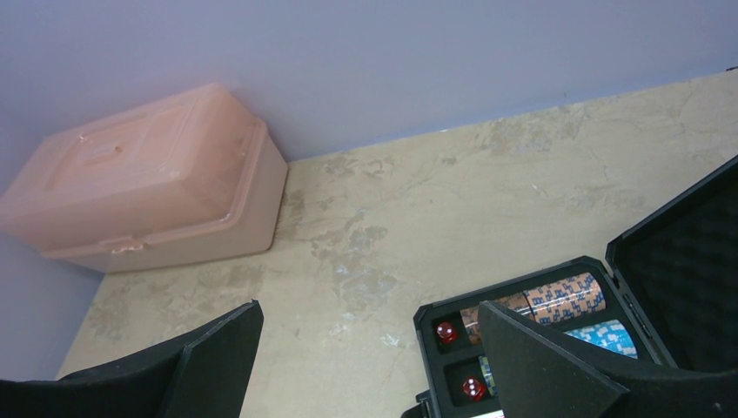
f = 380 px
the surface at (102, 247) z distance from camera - 60.7 centimeters.
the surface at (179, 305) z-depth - 64.3 centimeters.
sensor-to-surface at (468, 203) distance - 54.6 centimeters.
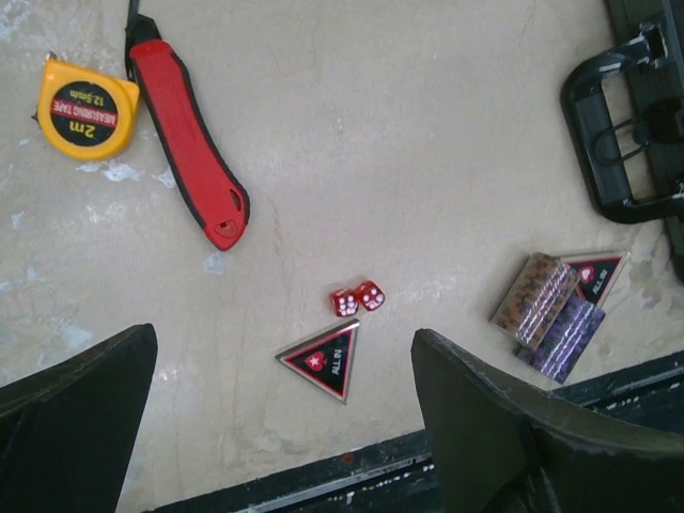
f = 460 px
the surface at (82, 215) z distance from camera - 30.4 centimeters.
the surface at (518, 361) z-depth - 41.5 centimeters.
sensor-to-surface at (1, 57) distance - 27.7 centimeters.
